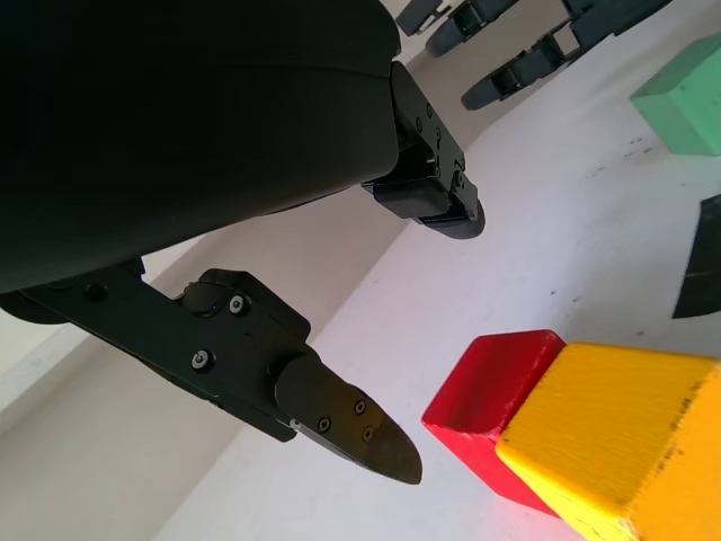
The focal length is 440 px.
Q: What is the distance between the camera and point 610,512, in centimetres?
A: 9.5
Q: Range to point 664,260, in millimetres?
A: 219
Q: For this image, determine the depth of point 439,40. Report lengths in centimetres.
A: 38.0
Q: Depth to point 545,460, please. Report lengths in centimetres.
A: 11.8
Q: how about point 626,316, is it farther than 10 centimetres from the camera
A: yes
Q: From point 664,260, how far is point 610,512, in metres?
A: 0.167
